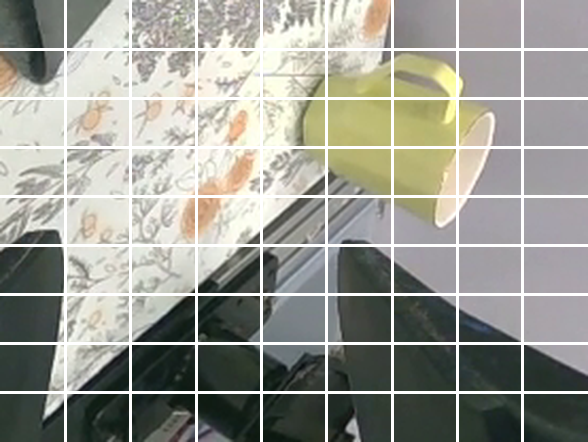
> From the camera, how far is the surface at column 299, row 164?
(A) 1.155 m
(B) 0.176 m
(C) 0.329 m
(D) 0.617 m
(D) 0.617 m
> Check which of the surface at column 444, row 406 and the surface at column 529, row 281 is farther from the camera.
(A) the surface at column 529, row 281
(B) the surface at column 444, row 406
(A) the surface at column 529, row 281
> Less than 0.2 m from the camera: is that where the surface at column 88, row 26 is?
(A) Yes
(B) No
(B) No
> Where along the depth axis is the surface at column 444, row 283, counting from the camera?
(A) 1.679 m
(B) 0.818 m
(B) 0.818 m
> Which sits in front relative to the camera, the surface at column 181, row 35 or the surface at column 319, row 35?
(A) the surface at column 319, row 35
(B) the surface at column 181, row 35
(B) the surface at column 181, row 35
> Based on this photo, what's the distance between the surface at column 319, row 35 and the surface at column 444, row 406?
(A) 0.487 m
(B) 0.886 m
(A) 0.487 m
